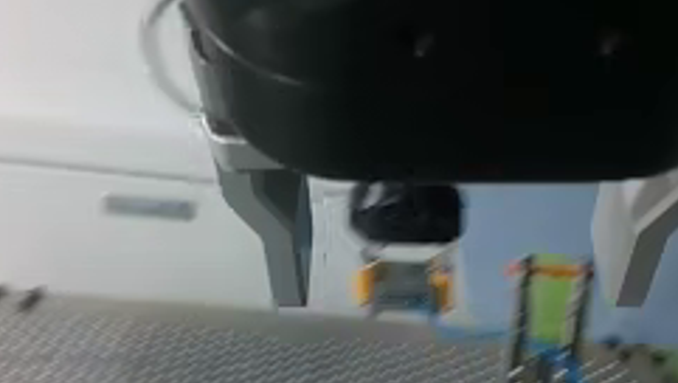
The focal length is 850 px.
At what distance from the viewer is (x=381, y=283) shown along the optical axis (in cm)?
52.0

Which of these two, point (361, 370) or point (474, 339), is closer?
point (361, 370)

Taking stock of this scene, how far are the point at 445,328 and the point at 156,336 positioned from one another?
9.90 inches

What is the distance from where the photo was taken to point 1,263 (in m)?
1.172

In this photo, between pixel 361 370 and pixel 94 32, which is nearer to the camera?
pixel 361 370

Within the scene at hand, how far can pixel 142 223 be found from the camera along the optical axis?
3.837ft

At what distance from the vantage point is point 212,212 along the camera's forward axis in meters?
1.171

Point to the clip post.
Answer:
(544, 328)

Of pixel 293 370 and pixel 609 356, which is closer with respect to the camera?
pixel 293 370

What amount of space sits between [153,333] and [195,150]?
67.8 cm

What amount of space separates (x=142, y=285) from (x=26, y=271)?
0.497ft

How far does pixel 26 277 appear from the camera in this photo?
46.26 inches

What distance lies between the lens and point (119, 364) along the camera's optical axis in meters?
0.596

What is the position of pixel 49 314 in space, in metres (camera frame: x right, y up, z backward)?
(-0.226, -0.096, -0.679)

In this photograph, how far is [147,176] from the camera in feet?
3.820

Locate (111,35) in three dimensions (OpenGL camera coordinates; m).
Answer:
(-0.353, 0.241, -1.379)

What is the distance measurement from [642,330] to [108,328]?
57.9 cm

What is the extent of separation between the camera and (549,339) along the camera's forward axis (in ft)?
2.448
